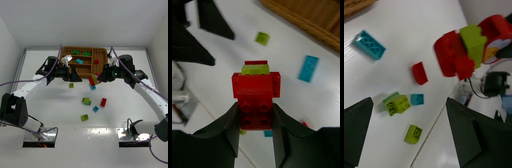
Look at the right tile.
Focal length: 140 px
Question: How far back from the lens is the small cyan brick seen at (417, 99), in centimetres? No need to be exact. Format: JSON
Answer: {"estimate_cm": 39}

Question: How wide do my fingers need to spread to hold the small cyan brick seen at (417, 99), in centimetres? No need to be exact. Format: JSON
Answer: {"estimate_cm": 4}

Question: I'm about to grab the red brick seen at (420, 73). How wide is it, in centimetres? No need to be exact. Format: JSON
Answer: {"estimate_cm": 4}

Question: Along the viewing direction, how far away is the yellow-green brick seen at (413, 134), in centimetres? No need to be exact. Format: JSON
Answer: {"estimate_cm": 38}

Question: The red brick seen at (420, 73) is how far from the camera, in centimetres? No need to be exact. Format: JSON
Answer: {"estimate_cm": 39}

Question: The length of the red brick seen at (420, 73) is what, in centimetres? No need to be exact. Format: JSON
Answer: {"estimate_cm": 6}

